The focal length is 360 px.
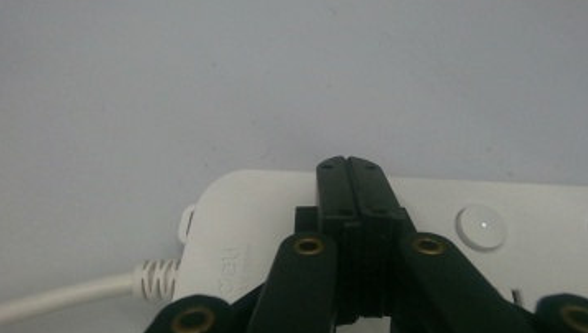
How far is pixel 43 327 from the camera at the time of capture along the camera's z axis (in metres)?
0.123

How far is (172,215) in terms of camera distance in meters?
0.147

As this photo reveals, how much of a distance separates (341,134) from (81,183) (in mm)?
116

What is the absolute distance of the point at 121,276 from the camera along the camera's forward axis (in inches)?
4.47

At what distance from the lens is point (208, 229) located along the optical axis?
11.2cm

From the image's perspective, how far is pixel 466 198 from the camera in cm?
11.7

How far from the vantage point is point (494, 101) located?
0.181 m

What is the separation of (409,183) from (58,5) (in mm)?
228

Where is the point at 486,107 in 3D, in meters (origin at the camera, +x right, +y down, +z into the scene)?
(0.099, -0.030, 0.179)

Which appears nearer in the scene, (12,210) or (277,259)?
(277,259)

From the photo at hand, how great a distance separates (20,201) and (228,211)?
0.318 ft

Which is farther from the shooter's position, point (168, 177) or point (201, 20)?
point (201, 20)

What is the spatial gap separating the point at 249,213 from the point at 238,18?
0.468ft

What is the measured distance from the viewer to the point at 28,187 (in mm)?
153

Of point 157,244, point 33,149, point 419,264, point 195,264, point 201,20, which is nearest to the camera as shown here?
point 419,264

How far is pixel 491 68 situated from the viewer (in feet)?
0.637

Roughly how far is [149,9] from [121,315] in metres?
0.174

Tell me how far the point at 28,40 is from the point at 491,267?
0.811 ft

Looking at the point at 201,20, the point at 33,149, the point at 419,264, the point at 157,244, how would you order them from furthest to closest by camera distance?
the point at 201,20, the point at 33,149, the point at 157,244, the point at 419,264

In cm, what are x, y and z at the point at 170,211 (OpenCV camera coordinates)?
(-5.0, 1.8, 14.7)

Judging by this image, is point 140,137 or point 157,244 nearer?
point 157,244

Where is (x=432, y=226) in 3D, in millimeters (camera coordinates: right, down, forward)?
(44, 19, 112)

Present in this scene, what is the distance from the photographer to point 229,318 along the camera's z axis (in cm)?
5.7
